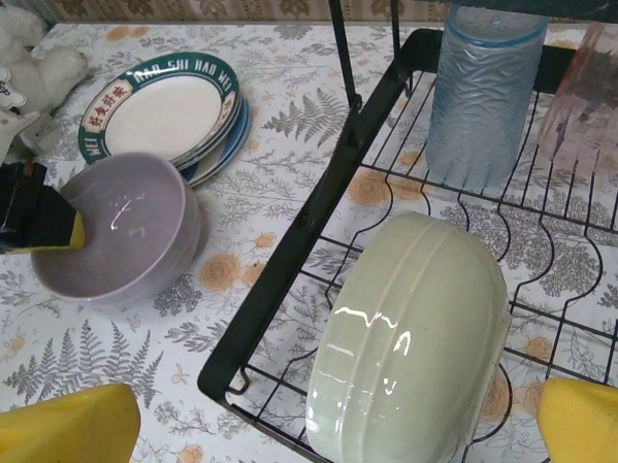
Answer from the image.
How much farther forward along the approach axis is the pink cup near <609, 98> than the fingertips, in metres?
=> Roughly 0.245 m.
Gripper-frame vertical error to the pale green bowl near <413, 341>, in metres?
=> Down by 0.038 m.
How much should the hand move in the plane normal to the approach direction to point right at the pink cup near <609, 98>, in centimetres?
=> Right by 20.7 cm; up by 4.7 cm.
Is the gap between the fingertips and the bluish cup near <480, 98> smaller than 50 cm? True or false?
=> True.
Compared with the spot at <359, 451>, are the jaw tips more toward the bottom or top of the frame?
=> Top.
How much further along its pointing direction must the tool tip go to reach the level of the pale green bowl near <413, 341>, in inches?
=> Roughly 2.8 in.
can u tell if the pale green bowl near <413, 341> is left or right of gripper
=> Right.
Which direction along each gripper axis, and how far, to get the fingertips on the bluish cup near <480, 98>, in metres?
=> Right by 0.108 m; up by 0.046 m; forward by 0.241 m.
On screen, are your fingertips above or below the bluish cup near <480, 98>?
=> Below.
